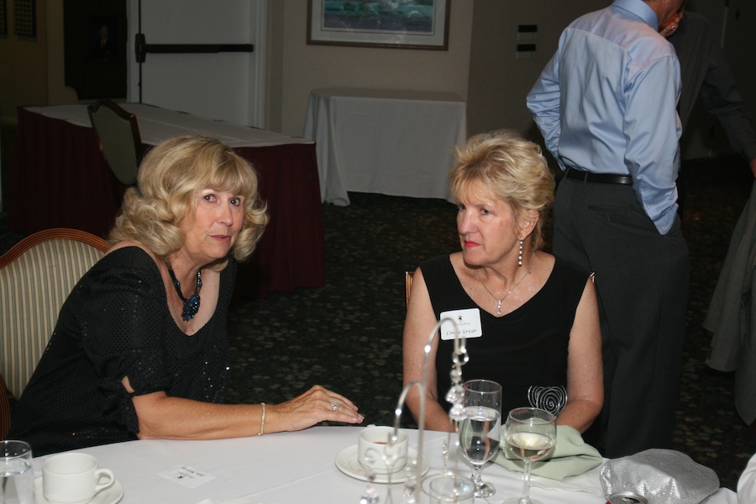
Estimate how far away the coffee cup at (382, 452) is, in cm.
147.5
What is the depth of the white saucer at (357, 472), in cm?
150.5
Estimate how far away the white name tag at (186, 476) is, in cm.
147.6
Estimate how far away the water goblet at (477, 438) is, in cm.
133.7
